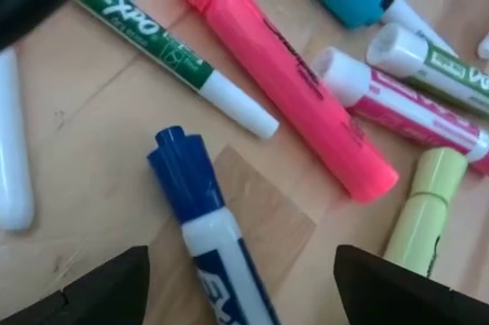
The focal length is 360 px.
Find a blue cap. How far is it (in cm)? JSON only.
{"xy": [188, 182], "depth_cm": 10.0}
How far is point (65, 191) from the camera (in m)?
0.10
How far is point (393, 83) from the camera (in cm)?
14.2
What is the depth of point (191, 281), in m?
0.11
